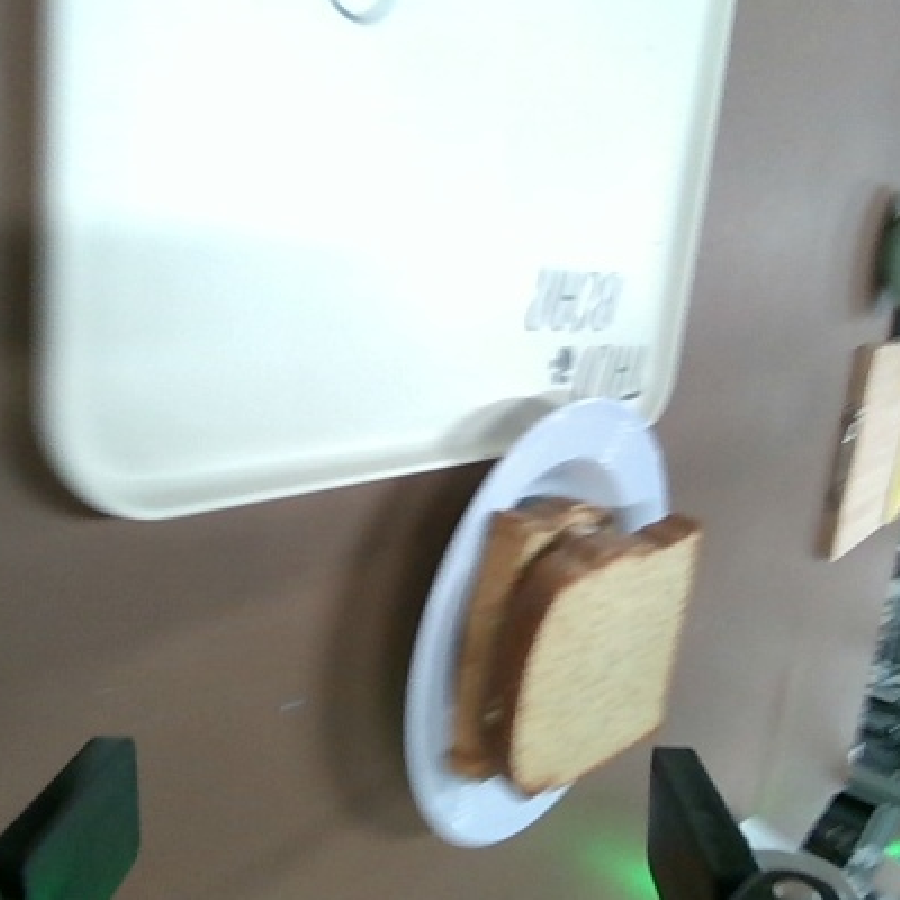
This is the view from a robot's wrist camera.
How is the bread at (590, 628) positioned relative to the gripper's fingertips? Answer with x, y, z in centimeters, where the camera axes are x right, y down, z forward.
(6.8, 0.5, 19.5)

